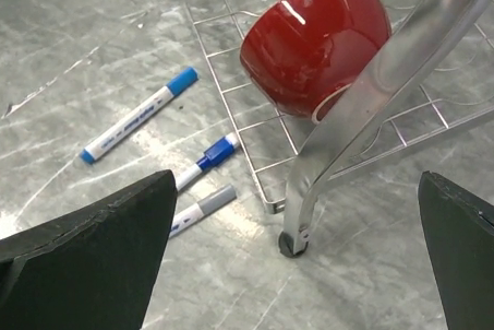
I need the approach-axis distance from the fingertips to the white pen located at (187, 77). [cm] Number only.
20.8
Is the gripper lined up with the red bowl located at (313, 43) to within 2.7 centimetres? (yes/no)
No.
Estimate how far the white pen located at (187, 77) sits to the left or right of the gripper tips. [cm] Number only. Positive means right.
-11.0
How far does the camera sit from the red bowl located at (313, 43) (cm)? Number only.
27.2
